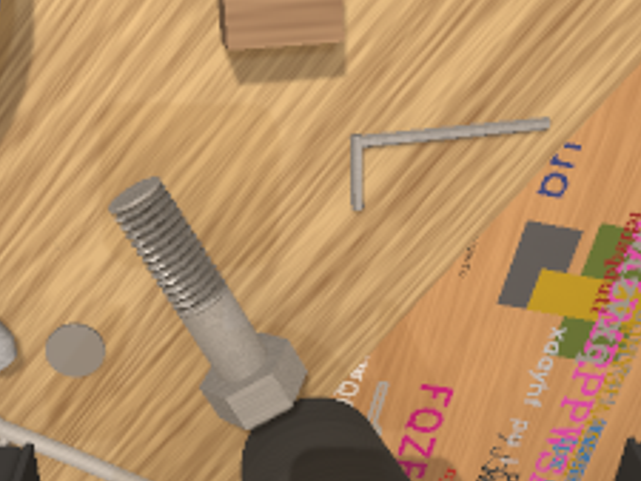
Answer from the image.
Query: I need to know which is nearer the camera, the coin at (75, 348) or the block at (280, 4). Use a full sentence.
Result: In the depth comparison of the coin at (75, 348) and the block at (280, 4), the closer one is the block.
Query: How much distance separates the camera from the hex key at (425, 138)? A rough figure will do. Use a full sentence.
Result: The camera is separated from the hex key at (425, 138) by 0.29 m.
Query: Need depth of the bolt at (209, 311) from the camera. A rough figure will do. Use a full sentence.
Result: The depth of the bolt at (209, 311) is 0.27 m.
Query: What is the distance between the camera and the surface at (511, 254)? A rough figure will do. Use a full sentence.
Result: The camera is separated from the surface at (511, 254) by 0.32 m.
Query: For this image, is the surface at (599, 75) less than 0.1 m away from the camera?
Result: No.
